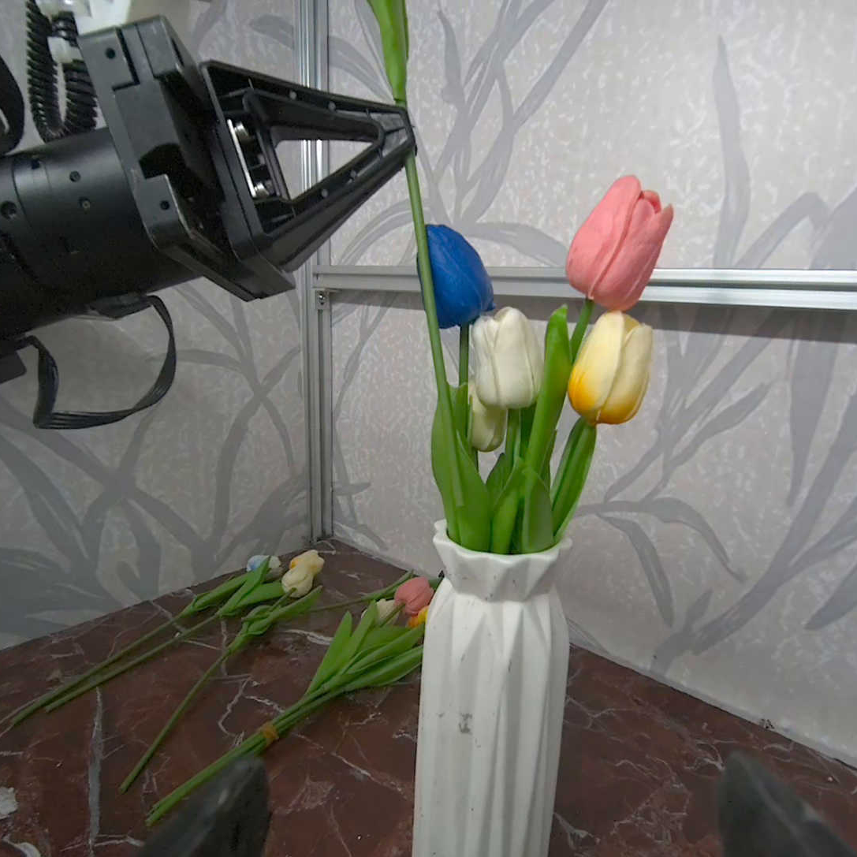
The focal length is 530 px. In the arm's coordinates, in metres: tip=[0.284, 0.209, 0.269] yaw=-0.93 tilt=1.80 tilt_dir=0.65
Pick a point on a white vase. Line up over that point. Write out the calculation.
White vase: pixel (498, 632)
Spot straight below the gripper: below the image
Gap right in the image ≈ 0.013 m
Gap up in the image ≈ 0.160 m
Image right, in the arm's axes = (cos(yaw), sin(yaw)) = (cos(-0.93), sin(-0.93)) = (0.598, -0.802)
Image up, in the arm's axes = (-sin(yaw), cos(yaw)) = (0.802, 0.598)
Move = gap right · image right + gap up · image up = 0.013 · (0.598, -0.802) + 0.160 · (0.802, 0.598) = (0.136, 0.085) m
Goal = tip + move = (0.284, 0.209) + (0.136, 0.085) = (0.420, 0.294) m
Distance to move = √(0.136² + 0.085²) = 0.160 m
Lined up before the move (within 0.02 m)? 0.160 ≥ 0.02, so no
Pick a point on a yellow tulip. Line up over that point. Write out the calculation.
Yellow tulip: pixel (609, 379)
Spot straight below the gripper: below the image
Gap right in the image ≈ 0.053 m
Gap up in the image ≈ 0.154 m
Image right, in the arm's axes = (cos(yaw), sin(yaw)) = (cos(-0.93), sin(-0.93)) = (0.598, -0.802)
Image up, in the arm's axes = (-sin(yaw), cos(yaw)) = (0.802, 0.598)
Move = gap right · image right + gap up · image up = 0.053 · (0.598, -0.802) + 0.154 · (0.802, 0.598) = (0.155, 0.050) m
Goal = tip + move = (0.284, 0.209) + (0.155, 0.050) = (0.439, 0.259) m
Distance to move = √(0.155² + 0.050²) = 0.163 m
Lined up before the move (within 0.02 m)? 0.163 ≥ 0.02, so no
